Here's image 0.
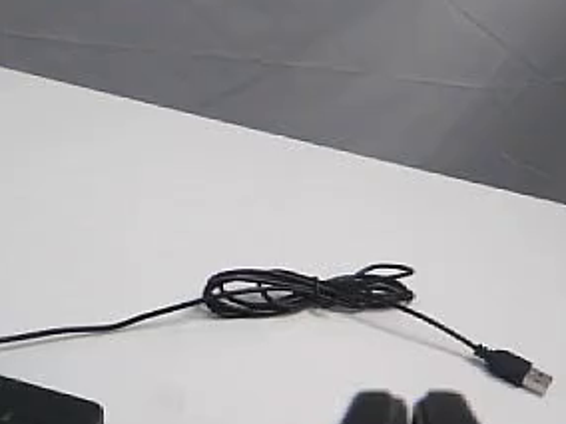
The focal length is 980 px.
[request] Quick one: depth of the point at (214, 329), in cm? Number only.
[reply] 48.3
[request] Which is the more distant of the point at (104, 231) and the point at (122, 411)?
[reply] point at (104, 231)
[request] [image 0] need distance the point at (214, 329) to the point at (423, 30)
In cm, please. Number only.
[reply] 64.1
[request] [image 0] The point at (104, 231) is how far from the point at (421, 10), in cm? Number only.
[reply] 58.9
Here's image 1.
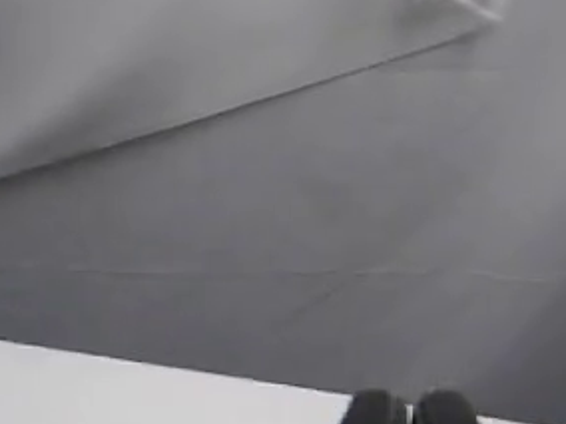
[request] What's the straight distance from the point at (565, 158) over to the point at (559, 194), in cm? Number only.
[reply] 4.0
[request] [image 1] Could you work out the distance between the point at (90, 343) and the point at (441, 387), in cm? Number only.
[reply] 43.3
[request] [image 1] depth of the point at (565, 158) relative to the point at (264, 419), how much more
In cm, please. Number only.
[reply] 32.2
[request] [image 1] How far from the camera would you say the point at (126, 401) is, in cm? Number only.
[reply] 69.6
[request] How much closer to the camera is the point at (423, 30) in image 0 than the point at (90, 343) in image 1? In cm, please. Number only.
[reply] 19.2
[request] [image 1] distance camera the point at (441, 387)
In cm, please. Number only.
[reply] 113.4
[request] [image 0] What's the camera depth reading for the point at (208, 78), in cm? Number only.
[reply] 112.7
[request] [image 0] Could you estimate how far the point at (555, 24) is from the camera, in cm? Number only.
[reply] 100.7
